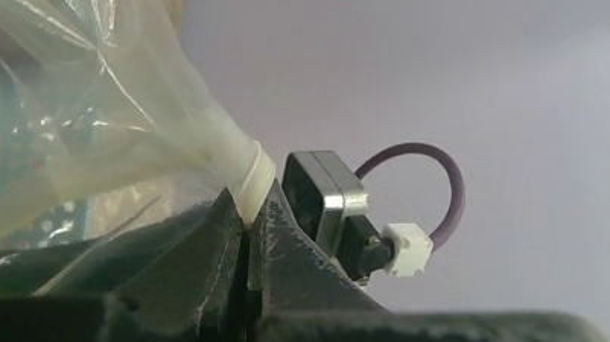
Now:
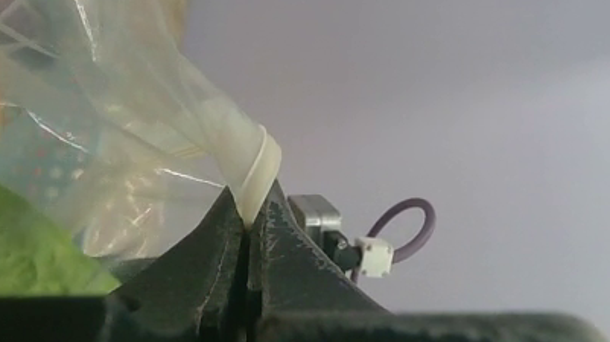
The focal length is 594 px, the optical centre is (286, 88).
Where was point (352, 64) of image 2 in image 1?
[353, 50]
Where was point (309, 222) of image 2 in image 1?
moved
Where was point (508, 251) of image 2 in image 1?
[525, 226]
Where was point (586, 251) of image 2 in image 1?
[604, 221]
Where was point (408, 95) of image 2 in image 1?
[412, 76]
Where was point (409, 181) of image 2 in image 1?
[420, 163]
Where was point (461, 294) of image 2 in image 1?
[480, 272]
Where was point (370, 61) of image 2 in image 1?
[372, 46]
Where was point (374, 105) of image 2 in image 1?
[379, 90]
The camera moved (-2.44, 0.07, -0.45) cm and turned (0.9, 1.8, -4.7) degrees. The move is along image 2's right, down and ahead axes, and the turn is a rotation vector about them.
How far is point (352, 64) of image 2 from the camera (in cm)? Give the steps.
In image 1: (353, 50)
Lens distortion: small
Corrected for the turn = (353, 50) rotated by (-0.9, -1.8, 4.7) degrees = (337, 64)
Parallax in x = 337 − 352 = -15 px
Pixels from centre = 337 − 286 = 51 px
Depth = (focal length × move right − pixels from centre × move ahead) ÷ parallax = (594 × (-2.44) − 51 × (-0.45)) ÷ (-15) = (-1449.36 − (-22.95)) ÷ (-15) = -1426.41 ÷ (-15) = 95.1 cm
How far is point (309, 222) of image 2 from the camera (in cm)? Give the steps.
In image 1: it moved, so can't triangulate
Depth ≈ 33.3 cm
